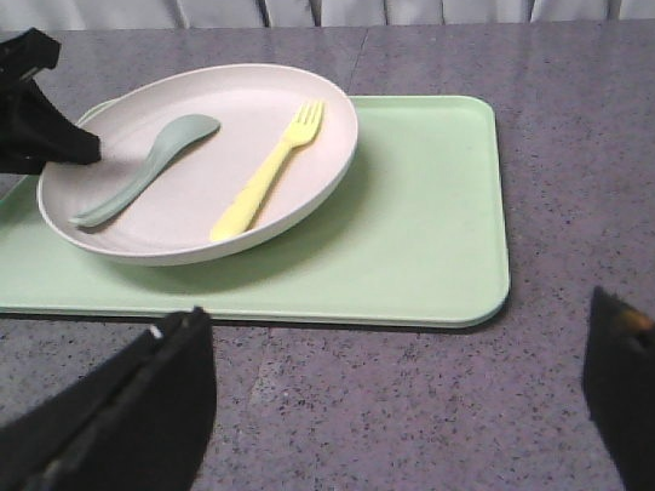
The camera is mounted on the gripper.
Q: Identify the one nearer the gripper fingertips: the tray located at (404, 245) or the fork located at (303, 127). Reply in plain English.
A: The tray is closer.
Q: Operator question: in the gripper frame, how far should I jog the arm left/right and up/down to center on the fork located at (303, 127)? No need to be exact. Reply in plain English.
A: The in-plane displacement from the gripper axis to the fork located at (303, 127) amounts to 0.07 metres left and 0.06 metres down.
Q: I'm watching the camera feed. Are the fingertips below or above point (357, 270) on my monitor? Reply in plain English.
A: The fingertips appear below point (357, 270) in the image.
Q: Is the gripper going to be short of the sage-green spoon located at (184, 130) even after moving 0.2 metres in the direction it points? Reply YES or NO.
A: YES
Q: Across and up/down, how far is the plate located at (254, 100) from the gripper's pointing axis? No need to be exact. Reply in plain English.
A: In the tool frame, pointing the fingers straight at the plate located at (254, 100) calls for a shift of 0.12 metres left and 0.04 metres down.
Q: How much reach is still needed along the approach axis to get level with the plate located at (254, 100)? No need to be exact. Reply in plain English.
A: That'd be 0.42 metres.
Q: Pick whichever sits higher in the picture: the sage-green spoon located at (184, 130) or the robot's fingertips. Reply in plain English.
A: The sage-green spoon located at (184, 130) is higher in the picture.
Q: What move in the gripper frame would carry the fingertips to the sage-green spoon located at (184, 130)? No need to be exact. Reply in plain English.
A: It's 0.18 metres left, 0.06 metres down and 0.40 metres forward.
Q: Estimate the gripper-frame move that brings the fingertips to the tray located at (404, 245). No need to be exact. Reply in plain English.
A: In the end effector's own frame, reaching the tray located at (404, 245) takes a move of 0.01 metres right, 0.11 metres down and 0.26 metres forward.
